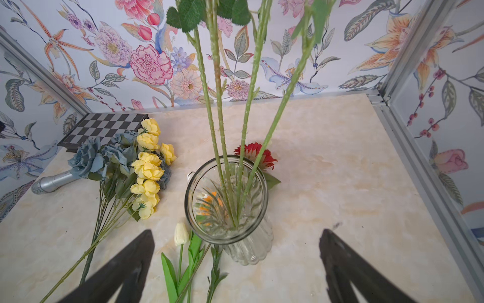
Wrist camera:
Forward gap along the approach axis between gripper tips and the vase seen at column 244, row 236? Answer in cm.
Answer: 5.1
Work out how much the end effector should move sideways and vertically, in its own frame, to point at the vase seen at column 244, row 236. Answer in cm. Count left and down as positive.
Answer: (-0.7, 6.3)
